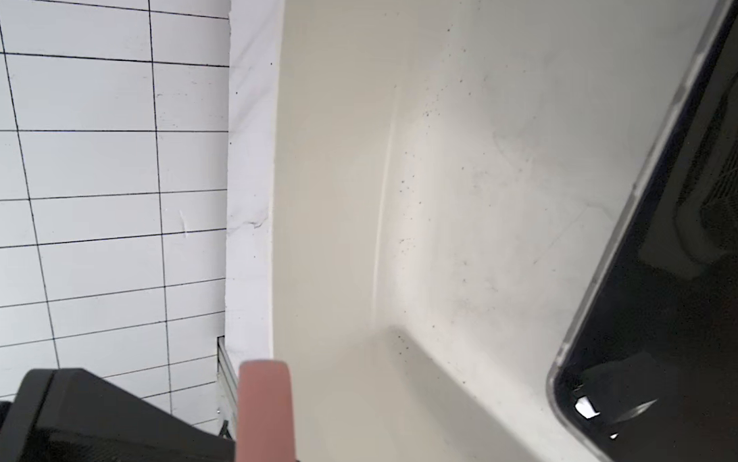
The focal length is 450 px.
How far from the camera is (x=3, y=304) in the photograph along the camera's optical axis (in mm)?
564

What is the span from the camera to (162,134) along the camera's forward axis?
24.49 inches

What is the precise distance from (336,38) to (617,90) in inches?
4.98

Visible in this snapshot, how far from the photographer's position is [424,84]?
0.864 feet

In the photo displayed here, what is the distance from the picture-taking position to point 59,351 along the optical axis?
0.623 meters

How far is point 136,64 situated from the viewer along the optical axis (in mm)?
582

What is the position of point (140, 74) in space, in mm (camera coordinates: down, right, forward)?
(-194, -307, 588)

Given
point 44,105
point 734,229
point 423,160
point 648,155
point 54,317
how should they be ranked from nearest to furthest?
point 734,229 → point 648,155 → point 423,160 → point 44,105 → point 54,317

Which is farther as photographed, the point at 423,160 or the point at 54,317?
the point at 54,317

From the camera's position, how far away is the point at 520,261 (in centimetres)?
21.1

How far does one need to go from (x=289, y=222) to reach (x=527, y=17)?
0.147 meters

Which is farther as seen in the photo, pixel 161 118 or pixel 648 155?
pixel 161 118

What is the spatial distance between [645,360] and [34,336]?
741mm

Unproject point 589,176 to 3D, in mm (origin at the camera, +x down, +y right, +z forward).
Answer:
(-17, 79, 186)

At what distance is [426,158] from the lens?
0.264 meters

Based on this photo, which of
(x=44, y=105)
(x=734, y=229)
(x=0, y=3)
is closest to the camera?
(x=734, y=229)

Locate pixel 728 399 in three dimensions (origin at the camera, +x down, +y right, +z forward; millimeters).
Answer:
(44, 97, 139)

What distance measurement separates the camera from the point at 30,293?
1.901 feet

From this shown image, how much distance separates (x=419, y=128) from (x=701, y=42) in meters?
0.133

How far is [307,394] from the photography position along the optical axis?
27.3 centimetres

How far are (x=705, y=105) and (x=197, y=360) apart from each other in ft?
2.510

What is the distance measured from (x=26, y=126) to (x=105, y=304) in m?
0.256

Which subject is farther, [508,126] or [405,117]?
[405,117]
